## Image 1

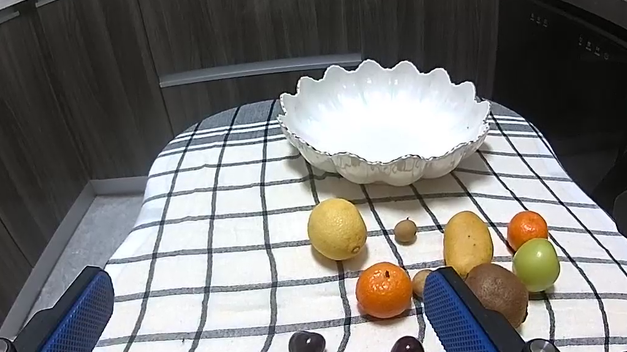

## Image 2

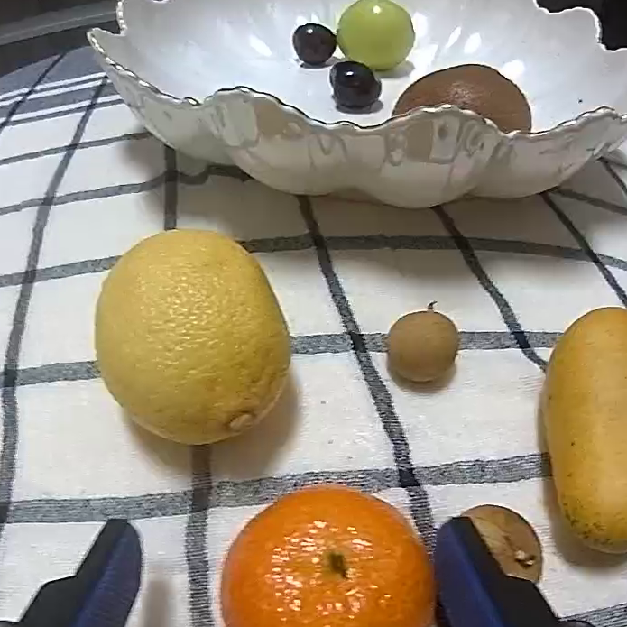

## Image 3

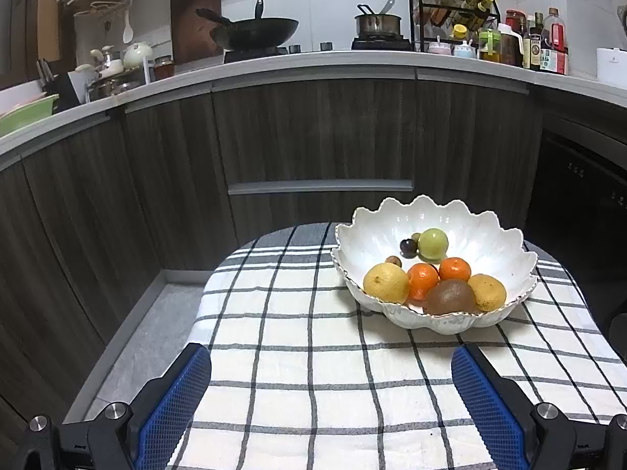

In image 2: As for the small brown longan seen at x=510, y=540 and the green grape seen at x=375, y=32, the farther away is the green grape.
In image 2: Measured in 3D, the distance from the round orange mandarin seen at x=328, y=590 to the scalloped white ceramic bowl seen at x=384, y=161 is 13.7 centimetres.
